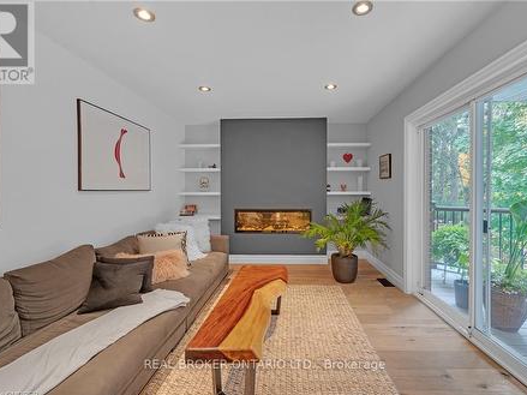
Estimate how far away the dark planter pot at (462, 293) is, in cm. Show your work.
Edges: (461, 279), (461, 309)
True span ≈ 28.9 cm
Span in pixels = 309 - 279 = 30 px
Focal length ≈ 270 px
Depth = focal length · true span / span in pixels = 270 · 28.9 / 30 = 260.1 cm
